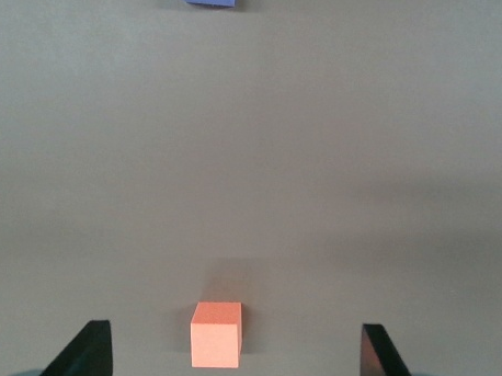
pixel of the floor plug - Not in view.
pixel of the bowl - Bowl not found.
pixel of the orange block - (216, 333)
